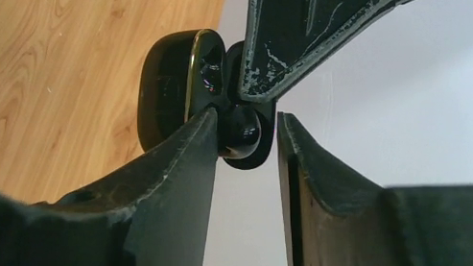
The lateral move that lines the hand up with the open black charging case seen at 170,86 is 2.8 cm left.
Along where the gripper points, the separation between its tips and the open black charging case seen at 170,86 is 1.1 cm.
Measured from the fingertips, the glossy black earbud seen at 245,132 is 1.0 cm away.
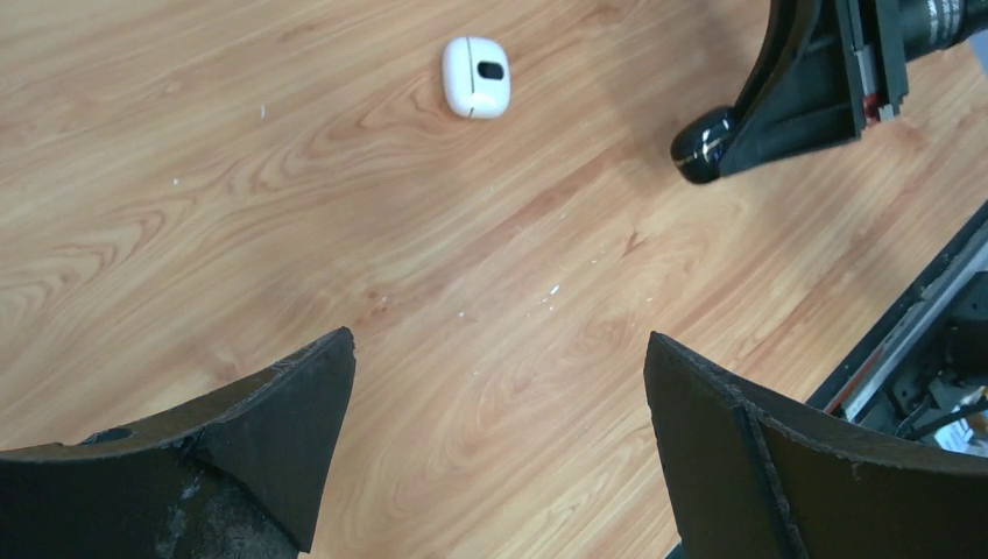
The lateral move that lines the hand up with the white charging case seen at 475,77 is 1.7 cm left.
Along where the gripper points, the separation between its tips and the white charging case seen at 475,77 is 23.0 cm.
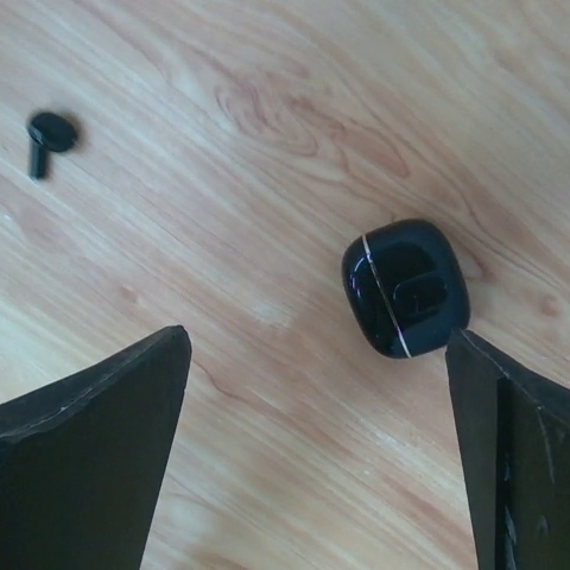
The lateral move that lines the hand up with the closed black charging case seen at 406,286 is 3.4 cm right.
Along where the gripper points, the separation between its tips and the closed black charging case seen at 406,286 is 4.1 cm.
